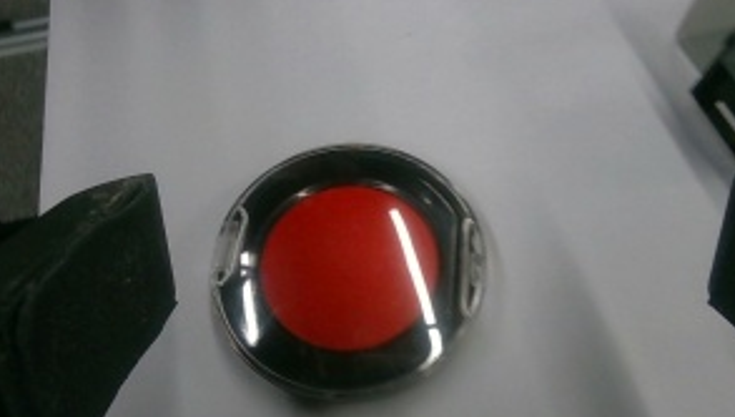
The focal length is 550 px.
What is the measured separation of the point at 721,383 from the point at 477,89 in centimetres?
9.5

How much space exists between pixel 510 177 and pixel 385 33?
63 millimetres

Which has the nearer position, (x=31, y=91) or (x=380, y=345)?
(x=380, y=345)

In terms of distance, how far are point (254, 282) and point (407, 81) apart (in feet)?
0.245

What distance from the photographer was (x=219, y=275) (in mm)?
123

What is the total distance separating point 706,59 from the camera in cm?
14.9

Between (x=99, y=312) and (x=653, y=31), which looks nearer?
(x=99, y=312)

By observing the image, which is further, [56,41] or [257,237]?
[56,41]

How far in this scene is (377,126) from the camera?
0.497 feet

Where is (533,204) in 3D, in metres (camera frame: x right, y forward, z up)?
(0.042, 0.137, 0.001)

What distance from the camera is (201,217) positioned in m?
0.140

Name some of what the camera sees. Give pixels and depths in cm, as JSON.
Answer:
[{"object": "red button", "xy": [349, 272], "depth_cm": 12.3}]

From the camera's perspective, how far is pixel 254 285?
0.402 ft

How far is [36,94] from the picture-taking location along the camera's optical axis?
42.73 inches

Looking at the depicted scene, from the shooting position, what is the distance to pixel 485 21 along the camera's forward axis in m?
0.170

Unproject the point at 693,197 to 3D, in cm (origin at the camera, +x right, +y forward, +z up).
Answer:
(8.4, 13.5, 0.3)

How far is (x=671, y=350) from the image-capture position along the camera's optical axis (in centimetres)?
11.6

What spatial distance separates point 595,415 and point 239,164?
105mm
